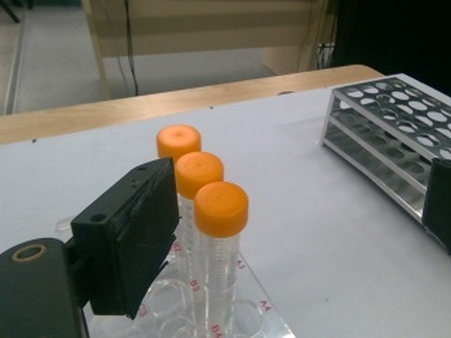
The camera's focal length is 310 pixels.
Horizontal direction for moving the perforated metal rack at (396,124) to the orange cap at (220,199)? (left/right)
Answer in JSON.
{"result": "left"}
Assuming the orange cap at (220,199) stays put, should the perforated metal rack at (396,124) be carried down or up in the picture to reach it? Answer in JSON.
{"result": "down"}
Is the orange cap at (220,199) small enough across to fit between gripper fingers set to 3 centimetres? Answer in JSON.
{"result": true}
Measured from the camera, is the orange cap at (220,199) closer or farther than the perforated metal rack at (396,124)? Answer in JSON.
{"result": "closer"}
